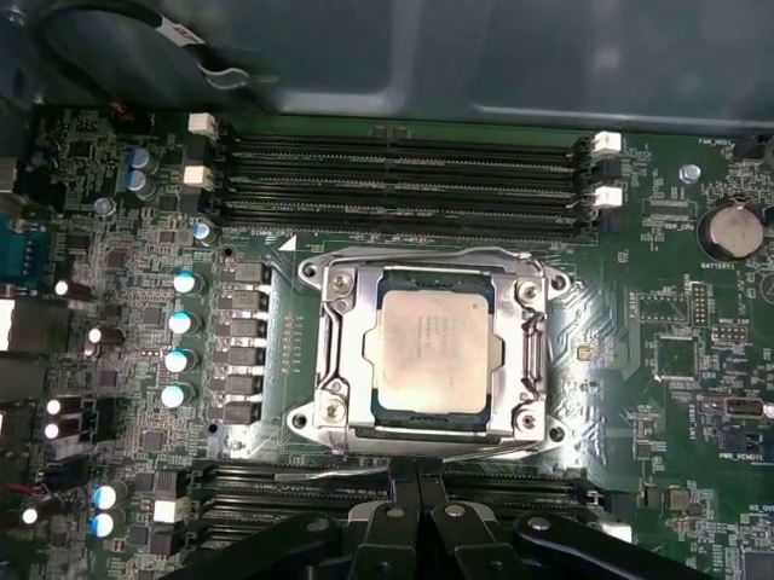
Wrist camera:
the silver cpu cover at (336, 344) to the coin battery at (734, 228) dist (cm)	15.5
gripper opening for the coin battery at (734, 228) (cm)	2.5
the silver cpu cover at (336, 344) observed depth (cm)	17.5
